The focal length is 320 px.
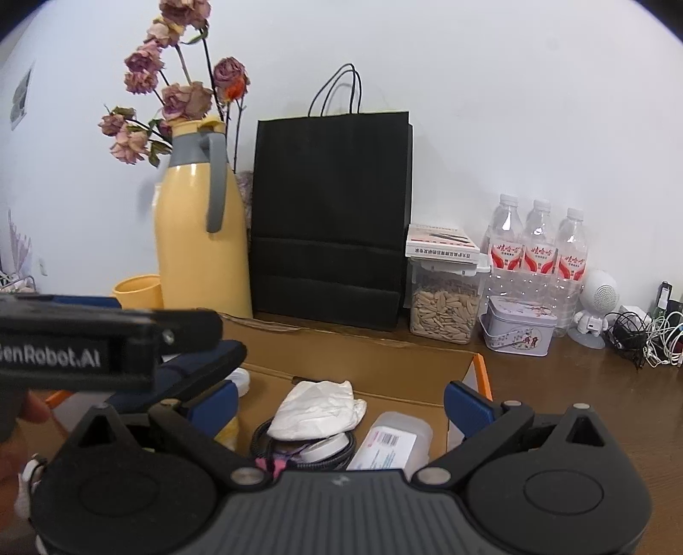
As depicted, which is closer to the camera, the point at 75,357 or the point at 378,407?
the point at 75,357

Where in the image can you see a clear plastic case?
(393,440)

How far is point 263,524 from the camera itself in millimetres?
42

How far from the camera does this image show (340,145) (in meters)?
0.423

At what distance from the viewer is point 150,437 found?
0.074 m

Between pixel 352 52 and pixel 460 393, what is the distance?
60.8 centimetres

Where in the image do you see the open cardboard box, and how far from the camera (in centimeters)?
(384, 372), 31.9 centimeters

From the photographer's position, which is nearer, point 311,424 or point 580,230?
point 311,424

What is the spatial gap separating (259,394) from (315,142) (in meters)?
0.364

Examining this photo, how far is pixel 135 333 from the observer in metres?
0.084

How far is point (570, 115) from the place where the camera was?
0.376 meters

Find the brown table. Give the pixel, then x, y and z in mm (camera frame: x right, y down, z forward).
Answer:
[576,384], at (323, 106, 341)

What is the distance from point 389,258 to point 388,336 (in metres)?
0.117

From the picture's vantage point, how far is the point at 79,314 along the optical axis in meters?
0.072

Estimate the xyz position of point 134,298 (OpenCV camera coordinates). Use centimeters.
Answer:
(-31.6, -1.5, 40.9)

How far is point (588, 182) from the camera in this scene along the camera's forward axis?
41.0 centimetres

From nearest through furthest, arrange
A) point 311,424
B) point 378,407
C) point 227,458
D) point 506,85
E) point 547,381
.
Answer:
point 227,458 → point 311,424 → point 378,407 → point 547,381 → point 506,85

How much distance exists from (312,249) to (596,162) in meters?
0.542

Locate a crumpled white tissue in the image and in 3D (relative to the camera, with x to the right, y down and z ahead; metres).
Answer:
(316, 410), at (-0.022, 0.088, 0.264)

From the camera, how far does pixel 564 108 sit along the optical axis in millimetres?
376

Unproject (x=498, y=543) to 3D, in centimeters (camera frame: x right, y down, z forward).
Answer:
(2.5, 3.8, 3.6)
